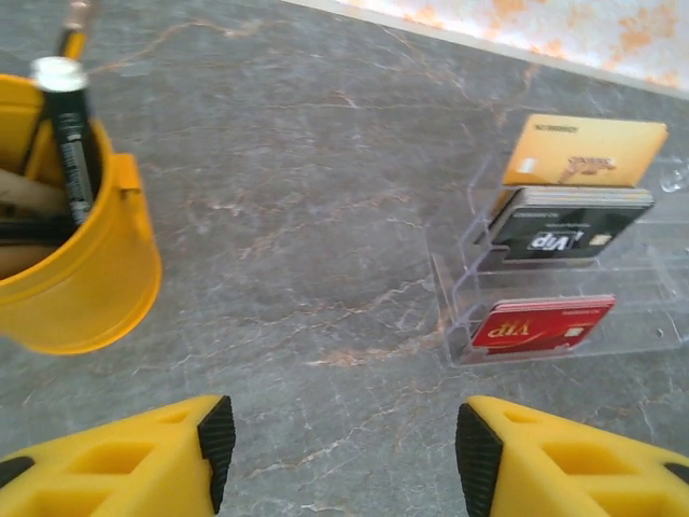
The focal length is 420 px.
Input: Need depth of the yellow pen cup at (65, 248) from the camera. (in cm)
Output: 14.7
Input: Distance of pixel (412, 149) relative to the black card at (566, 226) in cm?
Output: 14.5
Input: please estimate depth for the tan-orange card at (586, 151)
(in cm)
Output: 22.4
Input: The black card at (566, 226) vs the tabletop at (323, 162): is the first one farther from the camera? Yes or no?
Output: No
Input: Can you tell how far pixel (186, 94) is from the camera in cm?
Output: 31.9
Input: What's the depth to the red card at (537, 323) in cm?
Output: 26.2
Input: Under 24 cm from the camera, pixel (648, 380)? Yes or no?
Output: No
